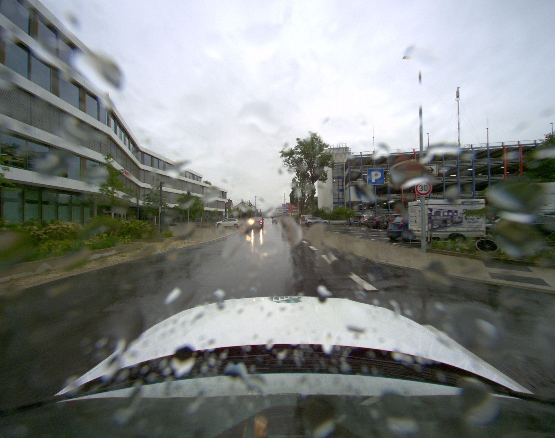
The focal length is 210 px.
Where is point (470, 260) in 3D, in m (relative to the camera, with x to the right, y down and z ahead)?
(6.24, 1.38, 6.85)

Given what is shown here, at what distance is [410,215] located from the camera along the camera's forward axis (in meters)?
10.5

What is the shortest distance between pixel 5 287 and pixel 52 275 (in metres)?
0.89

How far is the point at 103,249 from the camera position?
823cm

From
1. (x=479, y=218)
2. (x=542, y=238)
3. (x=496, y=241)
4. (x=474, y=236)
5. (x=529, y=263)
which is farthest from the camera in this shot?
(x=542, y=238)

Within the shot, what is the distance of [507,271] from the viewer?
5572mm

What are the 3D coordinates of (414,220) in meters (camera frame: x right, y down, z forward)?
(6.57, 0.14, 10.23)

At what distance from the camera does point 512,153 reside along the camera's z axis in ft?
143

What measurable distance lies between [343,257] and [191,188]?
6728 centimetres

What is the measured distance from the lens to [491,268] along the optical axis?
584 cm

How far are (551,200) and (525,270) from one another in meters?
7.76

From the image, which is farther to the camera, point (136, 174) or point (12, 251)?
point (136, 174)

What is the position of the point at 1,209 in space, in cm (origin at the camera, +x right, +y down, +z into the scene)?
(-2540, -77, 1886)

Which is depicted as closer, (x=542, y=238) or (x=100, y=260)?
(x=100, y=260)

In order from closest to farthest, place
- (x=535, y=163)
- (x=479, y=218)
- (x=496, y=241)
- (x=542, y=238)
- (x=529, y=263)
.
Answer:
(x=529, y=263) < (x=496, y=241) < (x=479, y=218) < (x=542, y=238) < (x=535, y=163)

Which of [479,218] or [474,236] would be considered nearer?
[474,236]

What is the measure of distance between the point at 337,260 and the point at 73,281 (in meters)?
8.98

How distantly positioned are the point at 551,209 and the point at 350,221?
85.4 feet

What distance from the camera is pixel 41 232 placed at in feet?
27.1

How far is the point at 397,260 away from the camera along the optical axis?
7272 mm

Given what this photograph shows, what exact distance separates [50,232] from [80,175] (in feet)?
74.8

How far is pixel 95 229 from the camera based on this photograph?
48.8 feet

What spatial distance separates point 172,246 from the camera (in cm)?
1110
